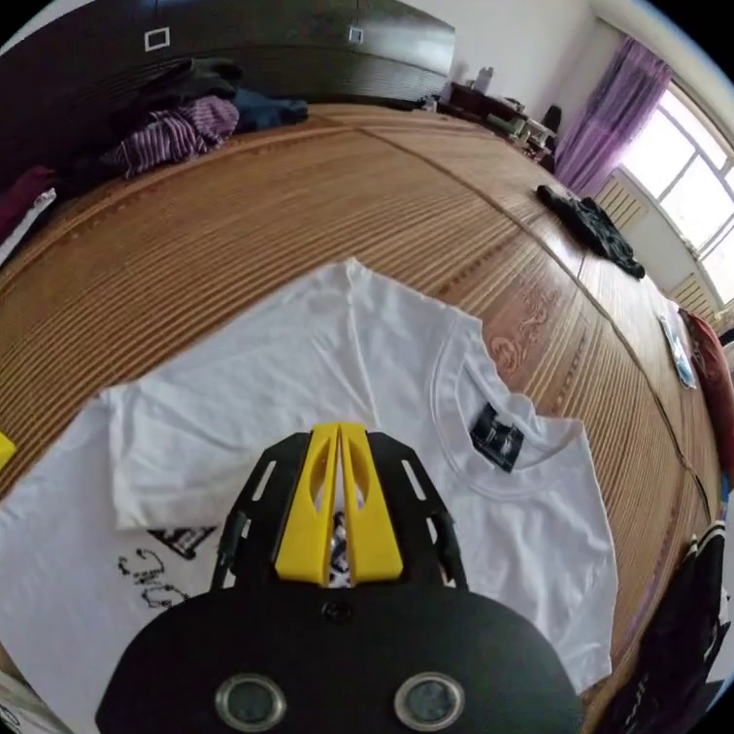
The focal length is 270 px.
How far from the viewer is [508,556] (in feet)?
0.719

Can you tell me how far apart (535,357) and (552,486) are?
175 millimetres

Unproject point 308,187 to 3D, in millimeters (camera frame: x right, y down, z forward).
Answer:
(-93, -310, 413)

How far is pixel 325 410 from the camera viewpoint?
0.246m

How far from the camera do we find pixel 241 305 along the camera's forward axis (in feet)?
0.928

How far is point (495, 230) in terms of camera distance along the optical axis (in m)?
0.480

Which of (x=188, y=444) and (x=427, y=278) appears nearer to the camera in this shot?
(x=188, y=444)

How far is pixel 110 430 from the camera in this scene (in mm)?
177

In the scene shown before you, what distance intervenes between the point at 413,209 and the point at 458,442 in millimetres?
394

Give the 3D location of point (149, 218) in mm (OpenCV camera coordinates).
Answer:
(-334, -247, 314)

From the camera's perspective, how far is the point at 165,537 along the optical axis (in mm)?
161

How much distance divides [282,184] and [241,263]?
0.686 feet

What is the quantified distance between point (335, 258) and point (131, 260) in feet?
0.935

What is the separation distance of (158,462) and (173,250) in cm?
28.1

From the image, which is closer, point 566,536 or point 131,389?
point 131,389

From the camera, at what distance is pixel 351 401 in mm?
256

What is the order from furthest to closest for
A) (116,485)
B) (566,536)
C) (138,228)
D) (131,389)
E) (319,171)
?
(319,171) → (138,228) → (566,536) → (131,389) → (116,485)

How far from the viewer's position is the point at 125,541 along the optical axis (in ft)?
0.482

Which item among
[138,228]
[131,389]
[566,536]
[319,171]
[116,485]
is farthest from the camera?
[319,171]

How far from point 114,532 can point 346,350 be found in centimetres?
29.0

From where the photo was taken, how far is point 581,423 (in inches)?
11.41

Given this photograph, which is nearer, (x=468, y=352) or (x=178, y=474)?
(x=178, y=474)

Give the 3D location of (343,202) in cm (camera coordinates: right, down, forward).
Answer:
(-3.3, -27.1, 40.9)
